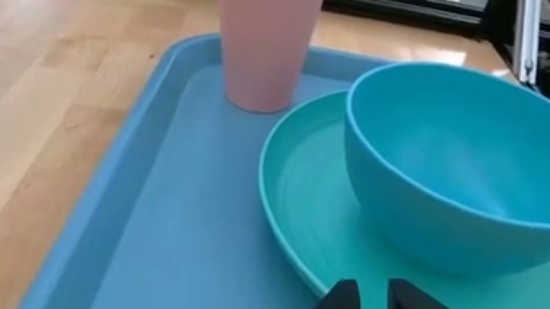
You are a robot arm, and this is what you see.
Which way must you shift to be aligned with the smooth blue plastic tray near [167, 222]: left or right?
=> left
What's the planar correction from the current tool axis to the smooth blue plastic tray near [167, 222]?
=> 4.1 inches to the left / 1.8 inches down
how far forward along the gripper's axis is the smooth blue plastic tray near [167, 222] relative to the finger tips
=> 6.4 inches
